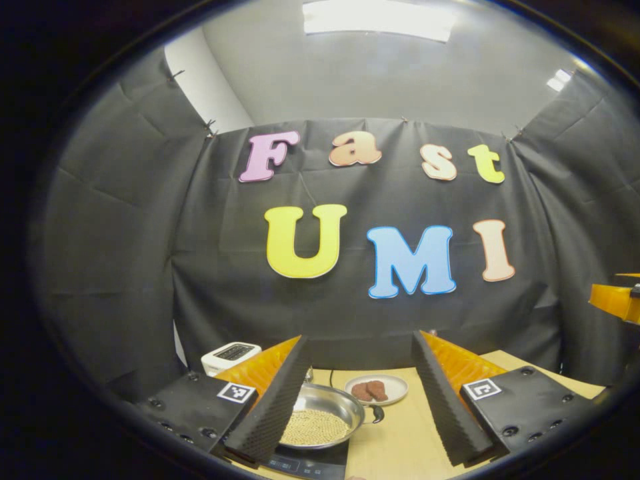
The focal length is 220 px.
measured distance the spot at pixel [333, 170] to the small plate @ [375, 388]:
110 centimetres.
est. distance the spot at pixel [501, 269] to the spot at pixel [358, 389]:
85 centimetres.
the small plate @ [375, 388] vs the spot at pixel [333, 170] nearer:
The small plate @ [375, 388].
